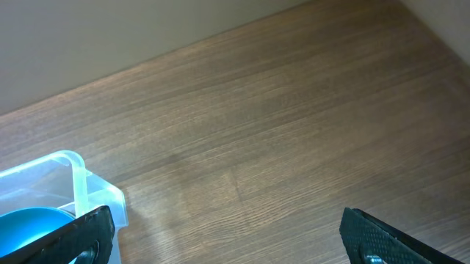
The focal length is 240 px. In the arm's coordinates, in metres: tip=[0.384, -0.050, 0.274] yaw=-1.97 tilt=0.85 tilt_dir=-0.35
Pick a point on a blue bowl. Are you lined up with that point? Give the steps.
Blue bowl: at (28, 223)
Where the gripper would land if lowered straight down: (242, 232)
Error right in the image ≈ -0.300 m
Error up in the image ≈ 0.008 m
Image right, in the arm's axes = (cos(yaw), sin(yaw)) = (cos(-1.97), sin(-1.97)) = (-0.389, -0.921)
Image up, in the arm's axes = (-sin(yaw), cos(yaw)) = (0.921, -0.389)
Move = error right · image right + error up · image up = -0.300 · (-0.389, -0.921) + 0.008 · (0.921, -0.389) = (0.124, 0.273) m
Goal = tip + move = (0.384, -0.050) + (0.124, 0.273) = (0.508, 0.223) m
Length of the move = √(0.124² + 0.273²) = 0.300 m
Lined up (within 0.02 m)? 0.300 ≥ 0.02, so no
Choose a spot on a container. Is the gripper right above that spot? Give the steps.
Container: at (49, 182)
Where the gripper would land if lowered straight down: (242, 232)
Error right in the image ≈ -0.254 m
Error up in the image ≈ 0.056 m
Image right, in the arm's axes = (cos(yaw), sin(yaw)) = (cos(-1.97), sin(-1.97)) = (-0.389, -0.921)
Image up, in the arm's axes = (-sin(yaw), cos(yaw)) = (0.921, -0.389)
Move = error right · image right + error up · image up = -0.254 · (-0.389, -0.921) + 0.056 · (0.921, -0.389) = (0.150, 0.212) m
Goal = tip + move = (0.384, -0.050) + (0.150, 0.212) = (0.534, 0.162) m
Length of the move = √(0.150² + 0.212²) = 0.260 m
Lined up (within 0.02 m)? 0.260 ≥ 0.02, so no
